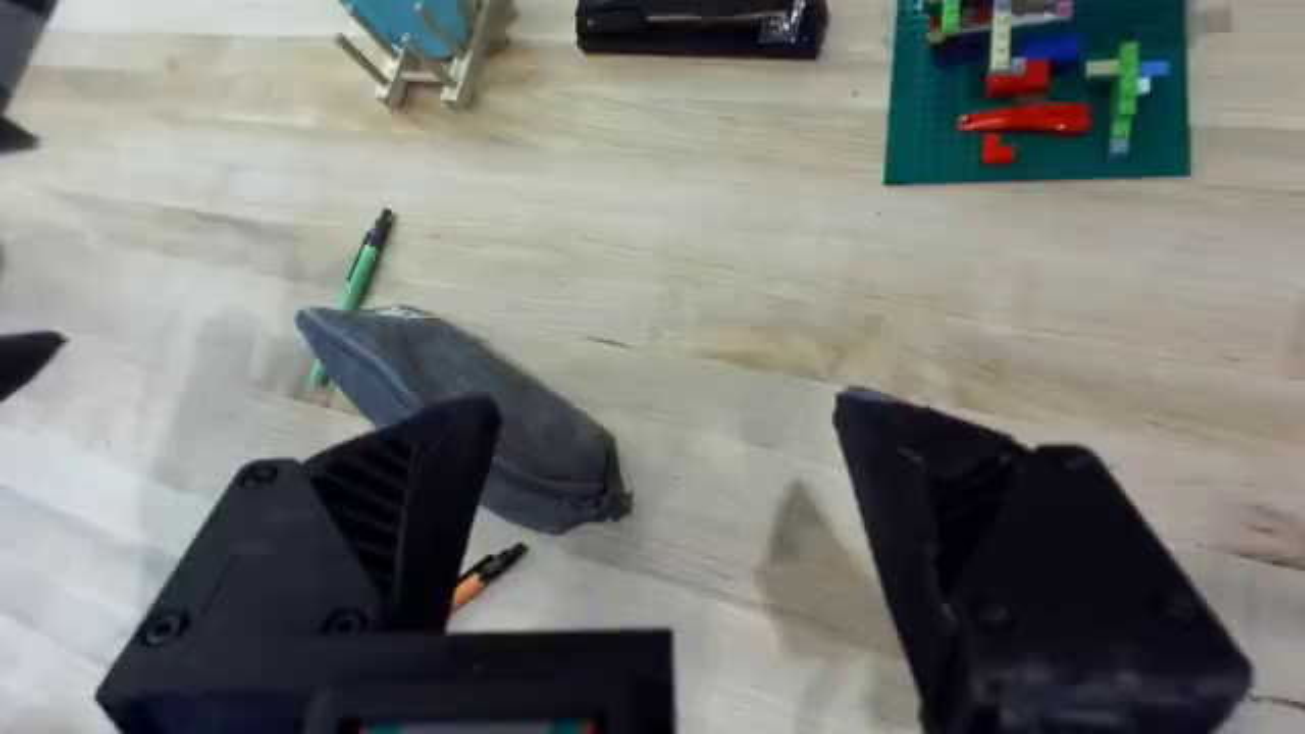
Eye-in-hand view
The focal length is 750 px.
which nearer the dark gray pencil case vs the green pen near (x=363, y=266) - the dark gray pencil case
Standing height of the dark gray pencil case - 10 cm
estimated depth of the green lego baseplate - 46 cm
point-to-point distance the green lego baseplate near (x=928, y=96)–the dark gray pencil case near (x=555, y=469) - 32 cm
